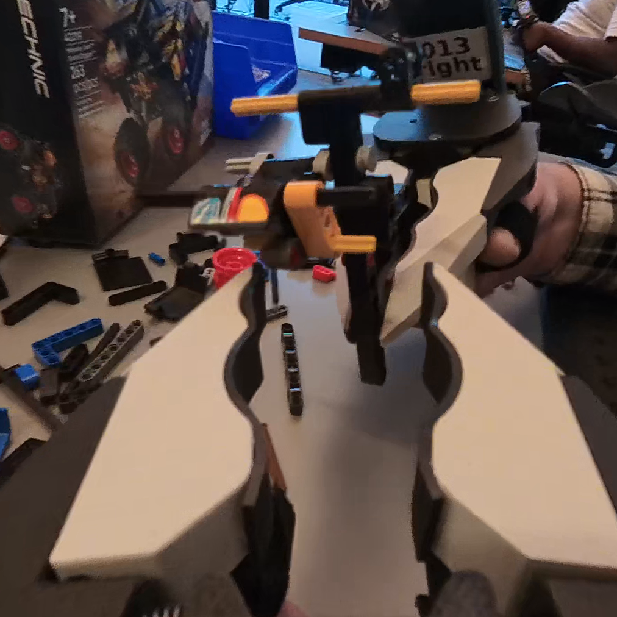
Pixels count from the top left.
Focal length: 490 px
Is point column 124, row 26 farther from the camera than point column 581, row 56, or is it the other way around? Point column 581, row 56 sits farther back.
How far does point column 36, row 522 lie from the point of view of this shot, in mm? 69 millimeters or so.
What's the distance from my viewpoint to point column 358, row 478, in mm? Roughly 239 millimeters.
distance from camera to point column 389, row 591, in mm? 197 millimeters from the camera.
